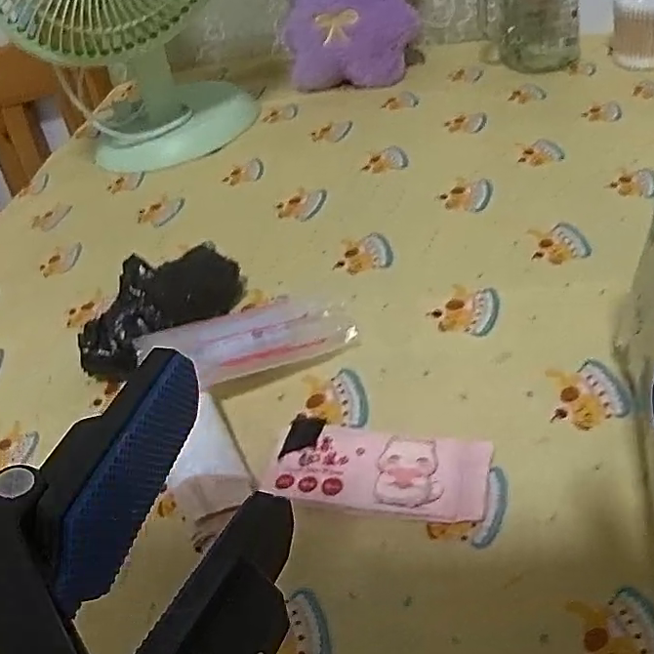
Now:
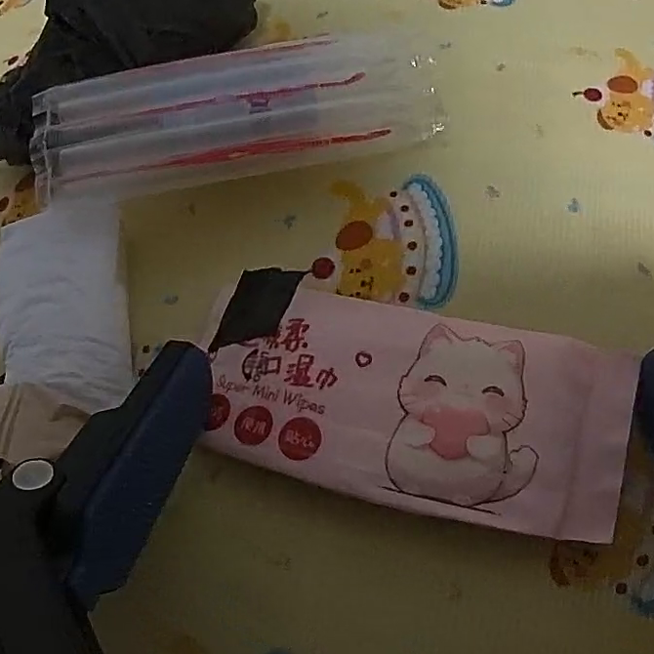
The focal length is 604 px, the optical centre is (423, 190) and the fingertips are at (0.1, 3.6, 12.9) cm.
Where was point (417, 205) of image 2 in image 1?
[345, 382]
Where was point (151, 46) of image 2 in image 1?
[187, 307]
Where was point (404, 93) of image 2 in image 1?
[332, 321]
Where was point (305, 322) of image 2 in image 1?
[330, 438]
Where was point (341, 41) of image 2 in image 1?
[294, 299]
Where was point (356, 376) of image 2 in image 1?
[357, 458]
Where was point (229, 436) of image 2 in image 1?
[295, 490]
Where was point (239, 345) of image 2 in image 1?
[296, 451]
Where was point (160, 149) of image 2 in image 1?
[210, 361]
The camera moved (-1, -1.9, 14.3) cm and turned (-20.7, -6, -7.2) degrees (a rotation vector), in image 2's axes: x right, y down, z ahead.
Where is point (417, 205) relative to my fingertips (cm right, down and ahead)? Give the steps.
Same point in image 1: (345, 382)
Lens distortion: too large to triangulate
Depth by eye ~ 14.9 cm
Right of the camera = (x - centre x) * depth / focal length = (417 - 423) * 14.9 / 604 = -0.1 cm
Down from the camera = (y - centre y) * depth / focal length = (205 - 190) * 14.9 / 604 = 0.4 cm
From the fingertips = (right, down, depth) - fingertips = (-0.1, 0.4, 14.9) - (0.1, 3.6, 12.9) = (-0.2, -3.2, 2.0) cm
Between the fingers? no
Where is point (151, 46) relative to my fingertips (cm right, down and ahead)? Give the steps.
Same point in image 1: (187, 307)
Lens distortion: significant, but it mostly cancels in the depth
Without the rotation = (187, 307) rotated by (20.7, 6, 7.2) degrees = (258, 61)
Disparity in x = 258 - 151 = 107 px
Pixels from centre = 258 - 423 = -165 px
Depth = (focal length * move right - pixels from centre * move ahead) / disparity = (604 * (-1) - (-165) * 14.3) / 107 = (-604 - (-2359.5)) / 107 = 1755.5 / 107 = 16.4 cm
Right of the camera ~ -8.2 cm
Down from the camera ~ -4.3 cm
From the fingertips = (right, down, depth) - fingertips = (-8.2, -4.3, 16.4) - (0.1, 3.6, 12.9) = (-8.3, -7.9, 3.5) cm
Between the fingers? no
